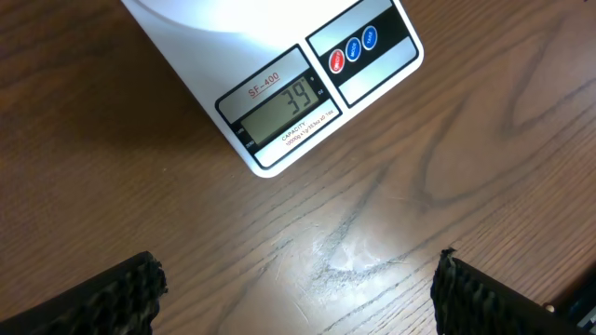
Input: Up or down, going by the wrist camera, to point the end effector at the scale at <284, 63>?
Output: up
Input: How far does the arm still need to advance before the fingertips are even with the scale at <284, 63> (inches)? Number only.
Output: 5.3
Input: Q: lateral offset of the scale at <284, 63> from the end effector's fingertips. [inches] Number only. Count right as positive.
Output: -0.4
